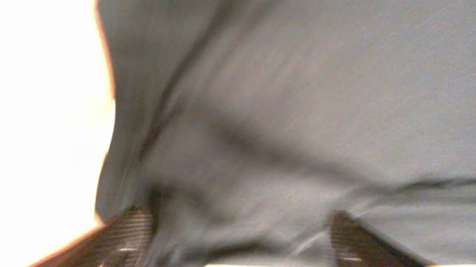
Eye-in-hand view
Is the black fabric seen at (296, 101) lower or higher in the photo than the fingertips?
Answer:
higher
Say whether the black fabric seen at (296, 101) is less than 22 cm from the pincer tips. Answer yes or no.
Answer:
yes
